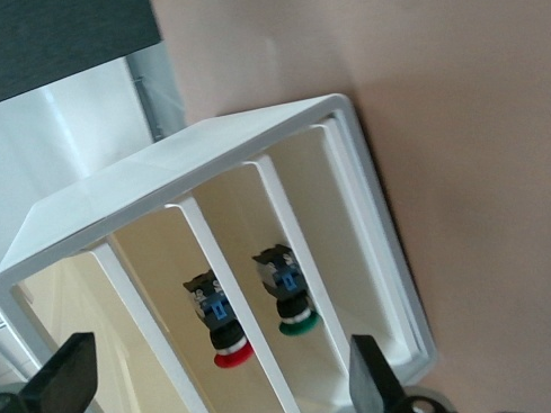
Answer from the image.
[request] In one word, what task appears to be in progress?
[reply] Sorting
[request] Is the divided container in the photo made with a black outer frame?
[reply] No, the outer frame of the divided container is white.
[request] does the red-capped button @ <225, 332> sit further than 800 millimeters away from the lens
[reply] no
[request] what depth is the point at <524, 198> at
[reply] 267 millimeters
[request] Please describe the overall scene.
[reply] A white container with several divided compartments rests against a plain tan surface and appears tilted in the view. Two push-button components, one with a red cap and one with a green cap, sit in separate compartments. Dark gripper fingers are visible along the lower edge of the photo.
